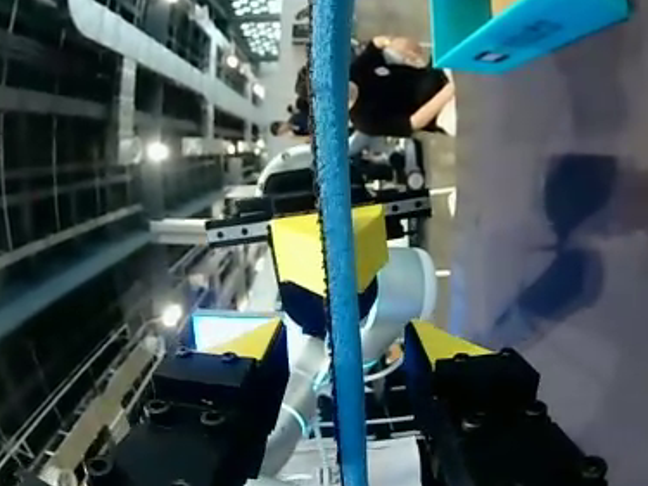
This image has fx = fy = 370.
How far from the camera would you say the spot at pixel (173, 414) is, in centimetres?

about 8cm

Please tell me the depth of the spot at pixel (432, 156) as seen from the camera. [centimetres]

about 312cm

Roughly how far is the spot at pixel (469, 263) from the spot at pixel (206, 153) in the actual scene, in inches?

about 291in

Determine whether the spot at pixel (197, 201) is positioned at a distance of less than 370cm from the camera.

no

